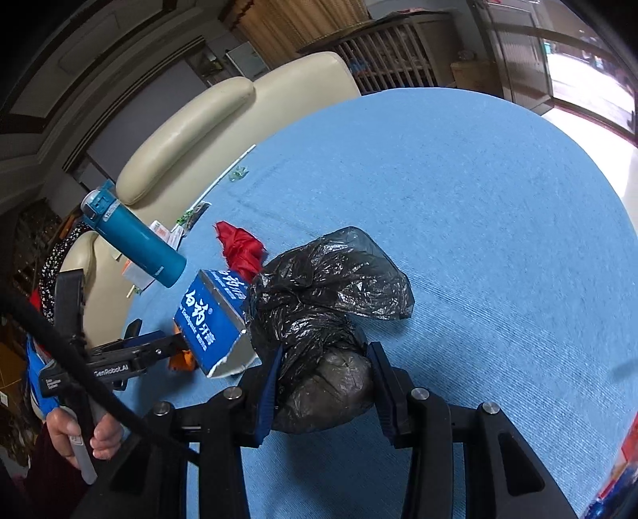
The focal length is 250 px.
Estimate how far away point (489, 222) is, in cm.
15.7
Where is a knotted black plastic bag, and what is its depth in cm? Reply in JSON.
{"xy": [323, 304], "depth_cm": 11.7}
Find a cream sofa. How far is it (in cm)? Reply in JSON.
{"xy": [223, 120], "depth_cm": 56.5}
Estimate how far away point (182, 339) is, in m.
0.208
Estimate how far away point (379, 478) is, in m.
0.104
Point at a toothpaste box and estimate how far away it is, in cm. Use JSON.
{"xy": [211, 319], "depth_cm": 18.1}
